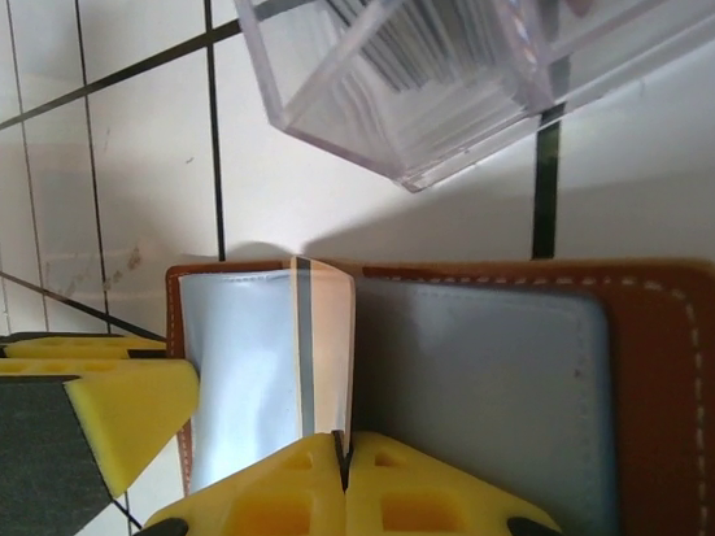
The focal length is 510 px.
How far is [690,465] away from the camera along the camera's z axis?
2.75 inches

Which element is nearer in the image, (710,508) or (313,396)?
(710,508)

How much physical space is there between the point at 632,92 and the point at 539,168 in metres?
0.017

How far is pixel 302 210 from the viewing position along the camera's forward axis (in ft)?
0.419

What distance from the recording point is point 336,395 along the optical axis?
10.9cm

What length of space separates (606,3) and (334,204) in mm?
65

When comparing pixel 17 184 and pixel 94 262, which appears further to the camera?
pixel 17 184

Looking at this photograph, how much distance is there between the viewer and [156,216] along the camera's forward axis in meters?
0.183

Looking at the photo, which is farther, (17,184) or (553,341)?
(17,184)

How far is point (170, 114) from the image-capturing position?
16.7cm

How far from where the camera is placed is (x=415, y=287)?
0.327 feet

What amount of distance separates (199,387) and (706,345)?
137 millimetres

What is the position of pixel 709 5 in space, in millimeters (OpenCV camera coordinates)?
(46, -34, 69)

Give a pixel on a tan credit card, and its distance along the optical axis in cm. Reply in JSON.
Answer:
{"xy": [325, 335], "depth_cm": 11.6}

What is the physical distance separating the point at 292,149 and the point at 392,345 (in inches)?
2.20

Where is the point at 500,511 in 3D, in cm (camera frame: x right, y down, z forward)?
(1.8, 3.1, 6.5)

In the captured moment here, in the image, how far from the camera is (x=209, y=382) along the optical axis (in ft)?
0.515

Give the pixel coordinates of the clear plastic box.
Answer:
[439, 49]

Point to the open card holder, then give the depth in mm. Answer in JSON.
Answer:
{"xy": [491, 374], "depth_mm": 88}

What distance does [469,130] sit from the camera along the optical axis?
92 millimetres
